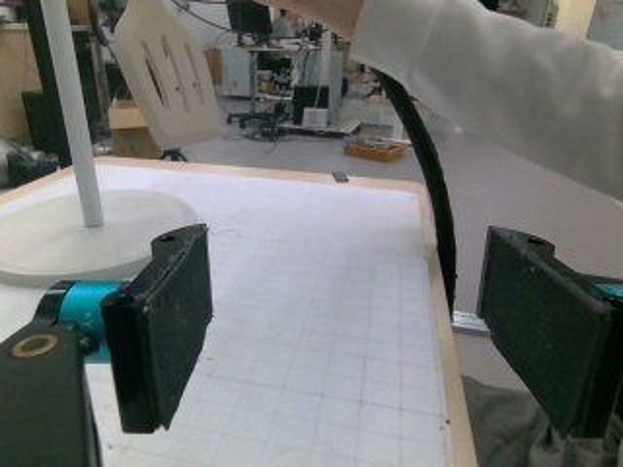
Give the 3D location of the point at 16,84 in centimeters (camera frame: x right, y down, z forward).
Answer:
(-207.8, -105.0, 291.6)

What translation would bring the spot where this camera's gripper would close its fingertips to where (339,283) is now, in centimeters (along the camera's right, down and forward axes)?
(1.7, 3.7, 26.2)

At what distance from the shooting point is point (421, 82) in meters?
0.37

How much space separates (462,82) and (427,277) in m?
0.17

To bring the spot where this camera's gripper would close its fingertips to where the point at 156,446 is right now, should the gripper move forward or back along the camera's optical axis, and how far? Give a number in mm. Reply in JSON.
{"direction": "forward", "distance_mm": 109}

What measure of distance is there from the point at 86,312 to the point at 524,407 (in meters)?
0.43

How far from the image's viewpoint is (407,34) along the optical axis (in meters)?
0.36

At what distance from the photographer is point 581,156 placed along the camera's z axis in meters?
0.34

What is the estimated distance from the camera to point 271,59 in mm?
4223

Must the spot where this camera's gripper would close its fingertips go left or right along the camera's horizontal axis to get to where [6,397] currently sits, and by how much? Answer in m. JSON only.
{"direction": "left", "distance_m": 0.046}

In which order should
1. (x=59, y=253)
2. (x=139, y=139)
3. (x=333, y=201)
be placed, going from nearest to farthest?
(x=59, y=253) < (x=333, y=201) < (x=139, y=139)

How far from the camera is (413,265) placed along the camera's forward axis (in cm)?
41.1

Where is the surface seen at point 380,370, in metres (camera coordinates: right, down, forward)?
(0.046, 0.091, 0.281)

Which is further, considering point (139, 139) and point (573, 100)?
point (139, 139)

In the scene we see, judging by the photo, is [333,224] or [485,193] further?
[485,193]

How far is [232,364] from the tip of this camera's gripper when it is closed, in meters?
0.19

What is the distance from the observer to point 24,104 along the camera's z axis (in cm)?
284.1

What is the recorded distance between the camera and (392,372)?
27.9 centimetres

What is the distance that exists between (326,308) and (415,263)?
119 mm

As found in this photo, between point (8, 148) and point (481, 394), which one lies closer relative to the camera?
point (481, 394)

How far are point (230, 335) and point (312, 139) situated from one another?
3.41 m

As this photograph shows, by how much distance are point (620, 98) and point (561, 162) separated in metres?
0.06

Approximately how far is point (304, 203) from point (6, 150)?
2.31 metres

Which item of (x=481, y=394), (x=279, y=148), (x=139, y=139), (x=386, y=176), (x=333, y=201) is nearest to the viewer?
(x=481, y=394)

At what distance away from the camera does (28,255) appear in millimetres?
373

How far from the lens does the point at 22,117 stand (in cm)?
298.6

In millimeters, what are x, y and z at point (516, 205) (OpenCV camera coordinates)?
(1263, -173, 2611)
